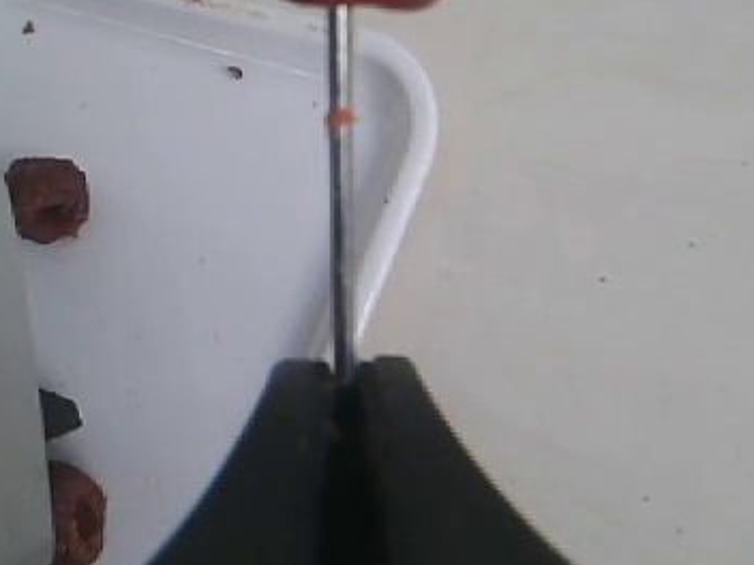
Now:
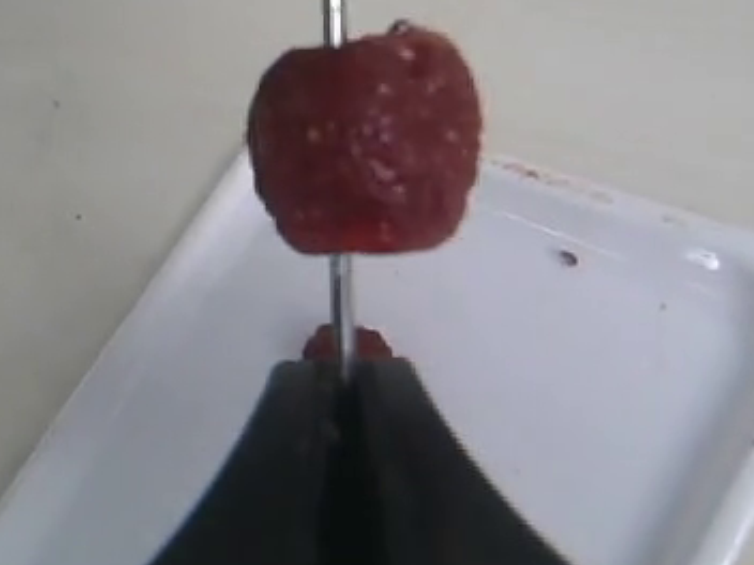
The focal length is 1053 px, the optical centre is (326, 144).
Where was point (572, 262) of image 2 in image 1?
[239, 75]
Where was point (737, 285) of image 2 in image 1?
[369, 77]
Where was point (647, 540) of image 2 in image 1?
[310, 295]
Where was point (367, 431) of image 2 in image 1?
on the gripper
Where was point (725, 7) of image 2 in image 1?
out of view
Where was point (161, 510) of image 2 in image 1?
out of view
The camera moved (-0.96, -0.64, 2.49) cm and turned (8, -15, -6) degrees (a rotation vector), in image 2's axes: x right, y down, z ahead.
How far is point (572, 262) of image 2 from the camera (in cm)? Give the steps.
Match in image 1: (239, 75)
Lens distortion: small
Without the rotation = (239, 75) rotated by (-8, 15, 6) degrees = (517, 229)
Disparity in x = 517 - 572 = -55 px
Pixels from centre = 517 - 326 = 191 px
Depth = (focal length · move right - pixels from centre · move ahead) / disparity = (1053 · (-0.96) - 191 · 2.49) / (-55) = (-1010.88 - 475.59) / (-55) = -1486.47 / (-55) = 27.0 cm
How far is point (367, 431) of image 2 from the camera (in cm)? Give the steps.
Match in image 1: it moves with the camera, so can't triangulate
Depth by eye ≈ 9.8 cm
